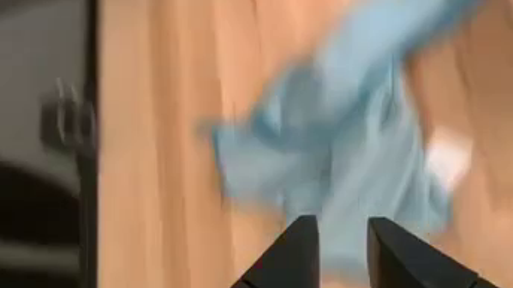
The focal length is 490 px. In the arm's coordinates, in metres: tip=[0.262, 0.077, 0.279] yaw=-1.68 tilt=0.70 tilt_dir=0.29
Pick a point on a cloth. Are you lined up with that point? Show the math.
Cloth: at (321, 155)
Spot straight below the gripper: (435, 274)
Error right in the picture: about -0.086 m
Error up in the picture: about 0.096 m
Picture right, in the arm's axes = (cos(yaw), sin(yaw)) = (cos(-1.68), sin(-1.68)) = (-0.109, -0.994)
Picture up, in the arm's axes = (-sin(yaw), cos(yaw)) = (0.994, -0.109)
Move = error right * picture right + error up * picture up = -0.086 * (-0.109, -0.994) + 0.096 * (0.994, -0.109) = (0.105, 0.075) m
Target = tip + move = (0.262, 0.077) + (0.105, 0.075) = (0.367, 0.152) m
Length of the move = sqrt(0.105^2 + 0.075^2) = 0.129 m
Lined up (within 0.02 m)? 0.129 >= 0.02, so no
